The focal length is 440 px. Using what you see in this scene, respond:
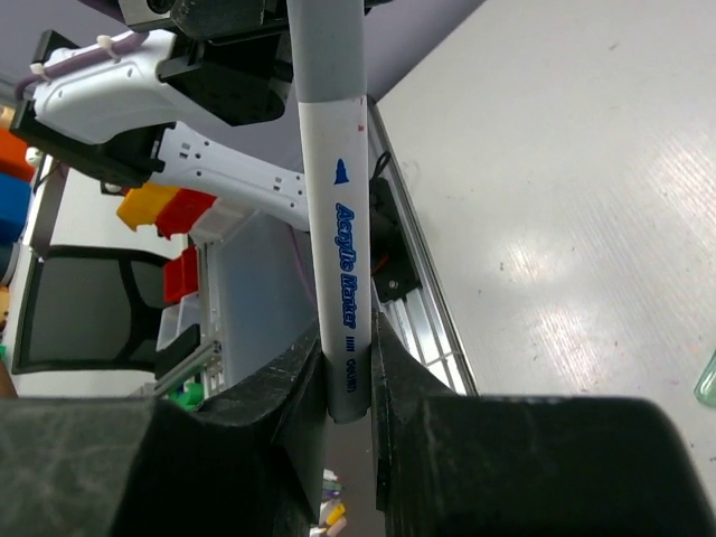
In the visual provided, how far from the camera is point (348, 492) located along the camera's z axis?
1.959ft

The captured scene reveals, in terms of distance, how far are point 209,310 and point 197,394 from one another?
0.596 ft

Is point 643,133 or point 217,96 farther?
point 643,133

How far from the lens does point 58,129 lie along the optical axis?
358mm

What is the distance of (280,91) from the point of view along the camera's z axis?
247 mm

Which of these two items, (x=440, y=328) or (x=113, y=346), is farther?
(x=113, y=346)

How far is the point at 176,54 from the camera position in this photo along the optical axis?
0.250 metres

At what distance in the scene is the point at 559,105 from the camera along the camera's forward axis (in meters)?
0.528

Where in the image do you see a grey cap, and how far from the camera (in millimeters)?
[324, 46], 66 millimeters

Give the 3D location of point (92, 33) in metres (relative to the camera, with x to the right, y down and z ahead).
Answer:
(-0.389, -0.331, 0.617)

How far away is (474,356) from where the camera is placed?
52.4 centimetres

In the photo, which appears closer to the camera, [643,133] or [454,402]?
[454,402]

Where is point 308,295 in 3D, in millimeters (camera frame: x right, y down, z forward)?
(-100, 51, 759)

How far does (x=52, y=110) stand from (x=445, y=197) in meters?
0.450

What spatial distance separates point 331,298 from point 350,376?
0.083 feet

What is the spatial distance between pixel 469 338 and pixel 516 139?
0.260 m

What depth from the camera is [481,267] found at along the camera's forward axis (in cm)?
54.7

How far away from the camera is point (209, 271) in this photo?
1.025 meters
